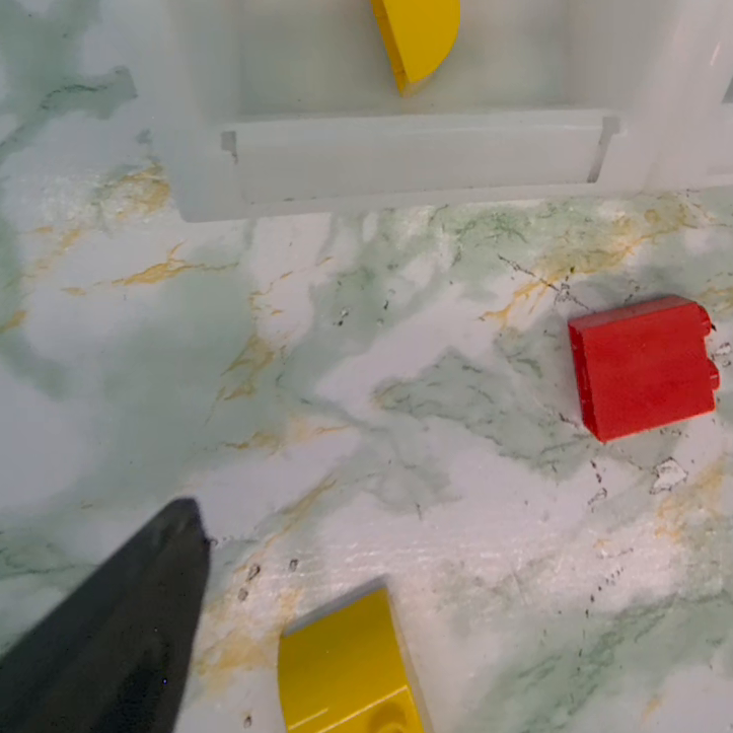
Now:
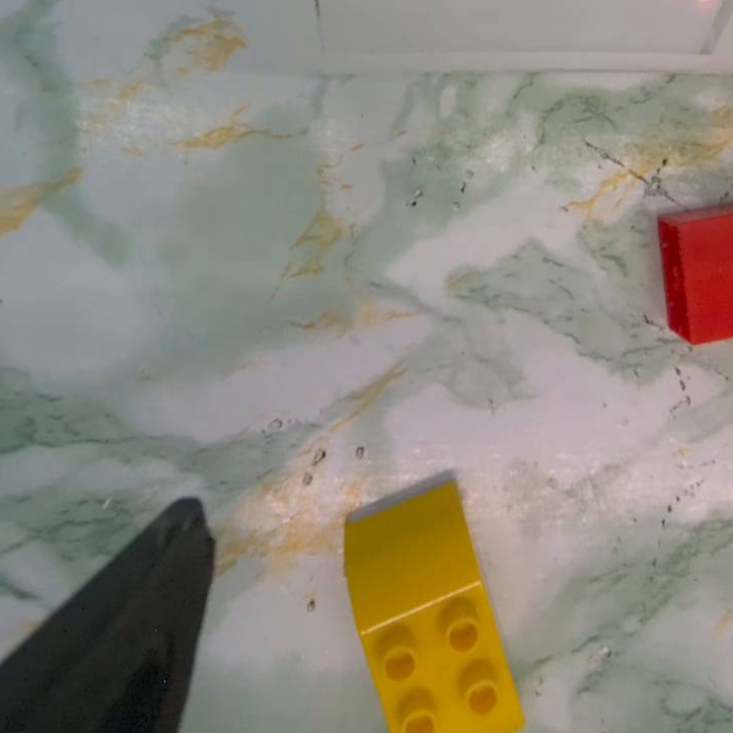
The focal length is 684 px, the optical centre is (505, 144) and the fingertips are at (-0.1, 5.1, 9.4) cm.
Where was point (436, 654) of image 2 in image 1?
out of view
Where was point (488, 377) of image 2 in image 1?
[414, 483]
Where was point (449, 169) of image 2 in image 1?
[373, 289]
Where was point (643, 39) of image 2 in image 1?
[533, 173]
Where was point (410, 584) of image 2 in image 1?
[340, 692]
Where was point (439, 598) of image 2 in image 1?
[368, 705]
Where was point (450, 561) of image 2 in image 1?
[380, 666]
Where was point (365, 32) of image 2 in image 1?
[282, 184]
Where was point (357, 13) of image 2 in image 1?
[273, 169]
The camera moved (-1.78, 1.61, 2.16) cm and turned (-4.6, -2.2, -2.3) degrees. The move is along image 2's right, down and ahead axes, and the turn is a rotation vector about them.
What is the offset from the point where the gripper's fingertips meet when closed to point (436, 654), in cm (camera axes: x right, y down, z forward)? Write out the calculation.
Same point in image 1: out of view, so can't triangulate
Depth ≈ 17.0 cm
Right of the camera ≈ -1.8 cm
Down from the camera ≈ 11.9 cm
From the fingertips = (right, down, depth) - fingertips = (-1.8, 11.9, 17.0) - (-0.1, 5.1, 9.4) = (-1.7, 6.8, 7.6) cm
If I closed now, would that point be between the fingertips? no
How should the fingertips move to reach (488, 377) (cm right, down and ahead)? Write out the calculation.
Same point in image 1: (414, 483)
Lens distortion: small
Corrected for the turn = (414, 483) rotated by (4.6, 2.2, 2.3) degrees = (431, 413)
Parallax in x = 431 - 488 = -57 px
Pixels from centre = 431 - 505 = -74 px
Depth = (focal length × move right - pixels from centre × move ahead) / parallax = (684 × (-1.78) - (-74) × 2.16) / (-57) = (-1217.52 - (-159.84)) / (-57) = -1057.68 / (-57) = 18.6 cm
Right of the camera ≈ -0.5 cm
Down from the camera ≈ 5.9 cm
From the fingertips = (right, down, depth) - fingertips = (-0.5, 5.9, 18.6) - (-0.1, 5.1, 9.4) = (-0.4, 0.8, 9.2) cm
If I closed now, would that point be between the fingertips? no
